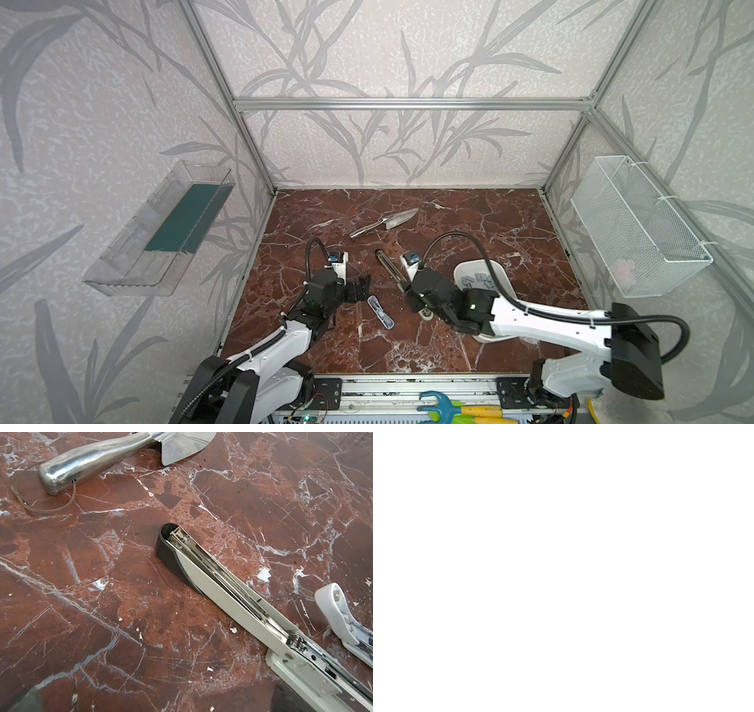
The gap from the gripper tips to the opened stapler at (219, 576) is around one hundred thirty-four millimetres.
